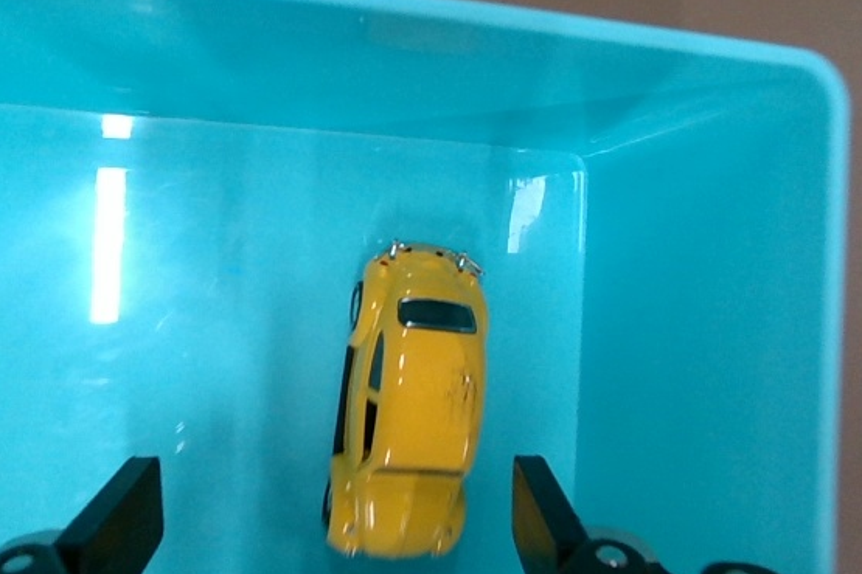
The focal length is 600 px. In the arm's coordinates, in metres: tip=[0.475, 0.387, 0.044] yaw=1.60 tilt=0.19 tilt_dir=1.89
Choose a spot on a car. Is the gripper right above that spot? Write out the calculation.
Car: at (410, 405)
Going straight down, the gripper lands at: (322, 417)
Error right in the image: about 0.022 m
Error up in the image: about 0.013 m
Image right, in the arm's axes = (cos(yaw), sin(yaw)) = (cos(1.60), sin(1.60)) = (-0.029, 1.000)
Image up, in the arm's axes = (-sin(yaw), cos(yaw)) = (-1.000, -0.029)
Move = error right * image right + error up * image up = 0.022 * (-0.029, 1.000) + 0.013 * (-1.000, -0.029) = (-0.014, 0.022) m
Goal = tip + move = (0.475, 0.387) + (-0.014, 0.022) = (0.461, 0.409) m
Length of the move = sqrt((-0.014)^2 + 0.022^2) = 0.026 m
Lined up (within 0.02 m)? 0.026 >= 0.02, so no
